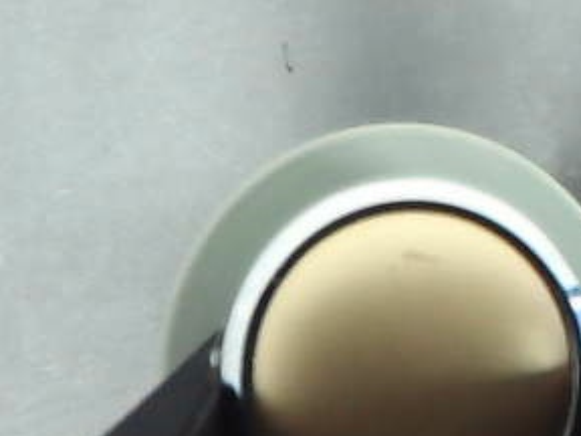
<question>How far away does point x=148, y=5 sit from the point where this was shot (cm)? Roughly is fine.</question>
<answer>Approx. 44 centimetres.</answer>
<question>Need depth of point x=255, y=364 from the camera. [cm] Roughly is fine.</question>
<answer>Approx. 11 centimetres.</answer>
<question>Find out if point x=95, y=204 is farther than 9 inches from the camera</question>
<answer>Yes.</answer>
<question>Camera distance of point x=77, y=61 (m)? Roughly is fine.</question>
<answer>Approx. 0.44 metres.</answer>
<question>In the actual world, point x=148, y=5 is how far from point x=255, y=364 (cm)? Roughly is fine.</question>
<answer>Approx. 36 centimetres.</answer>
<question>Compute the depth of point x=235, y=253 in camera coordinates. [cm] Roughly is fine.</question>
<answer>Approx. 13 centimetres.</answer>
